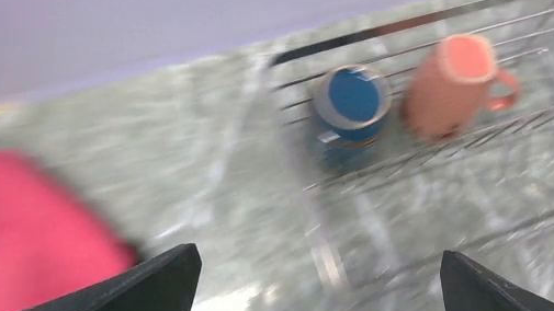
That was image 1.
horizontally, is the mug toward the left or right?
right
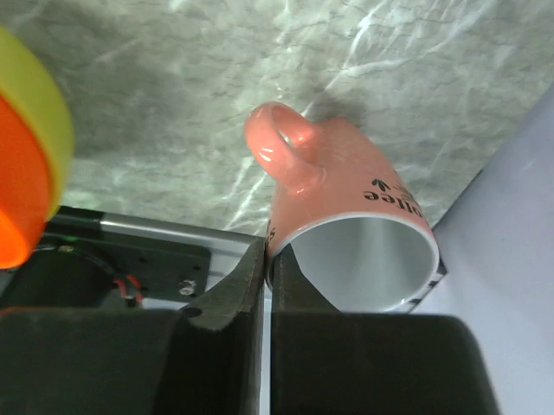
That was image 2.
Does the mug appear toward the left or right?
right
